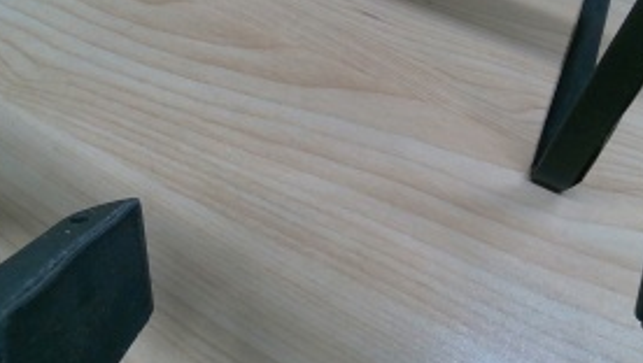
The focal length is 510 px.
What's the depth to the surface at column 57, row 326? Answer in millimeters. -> 67 millimeters
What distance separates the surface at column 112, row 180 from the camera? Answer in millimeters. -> 152 millimeters
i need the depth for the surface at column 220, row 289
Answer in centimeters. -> 13.3 centimeters
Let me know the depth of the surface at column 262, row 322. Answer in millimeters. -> 128 millimeters
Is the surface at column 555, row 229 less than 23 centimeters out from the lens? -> yes
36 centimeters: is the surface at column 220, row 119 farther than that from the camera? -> no
